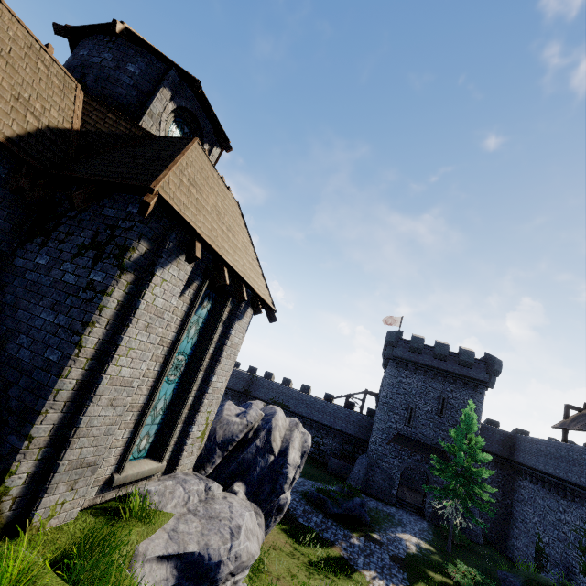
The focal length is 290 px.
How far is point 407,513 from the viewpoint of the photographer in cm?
2780

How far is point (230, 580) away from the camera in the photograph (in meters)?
6.48

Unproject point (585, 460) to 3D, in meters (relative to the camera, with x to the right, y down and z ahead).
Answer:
(20.19, 11.53, 20.22)

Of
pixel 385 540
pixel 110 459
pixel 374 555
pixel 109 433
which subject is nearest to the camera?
pixel 109 433

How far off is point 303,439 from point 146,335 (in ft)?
31.8

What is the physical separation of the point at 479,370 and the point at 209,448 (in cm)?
3117

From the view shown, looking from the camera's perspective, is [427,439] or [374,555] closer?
[374,555]

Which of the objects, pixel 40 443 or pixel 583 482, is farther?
pixel 583 482

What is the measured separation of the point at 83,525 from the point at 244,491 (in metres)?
5.50

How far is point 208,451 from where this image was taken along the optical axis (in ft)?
31.8

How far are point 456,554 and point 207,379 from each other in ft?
84.4

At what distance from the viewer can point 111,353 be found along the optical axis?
5402mm

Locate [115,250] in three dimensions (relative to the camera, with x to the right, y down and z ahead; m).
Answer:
(-3.32, -0.80, 5.50)

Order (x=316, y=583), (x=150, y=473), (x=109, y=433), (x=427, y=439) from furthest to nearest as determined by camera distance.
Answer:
(x=427, y=439) > (x=316, y=583) > (x=150, y=473) > (x=109, y=433)

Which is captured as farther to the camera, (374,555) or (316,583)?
(374,555)

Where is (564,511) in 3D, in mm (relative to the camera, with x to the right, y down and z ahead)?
(20109, 16176, 21703)

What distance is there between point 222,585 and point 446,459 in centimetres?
3007

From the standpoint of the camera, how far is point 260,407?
1365 centimetres

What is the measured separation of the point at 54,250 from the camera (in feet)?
19.4

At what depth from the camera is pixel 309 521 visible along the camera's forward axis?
18.2 meters

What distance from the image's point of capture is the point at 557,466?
75.2ft

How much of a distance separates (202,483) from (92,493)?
3108 mm

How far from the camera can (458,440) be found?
22.4 meters
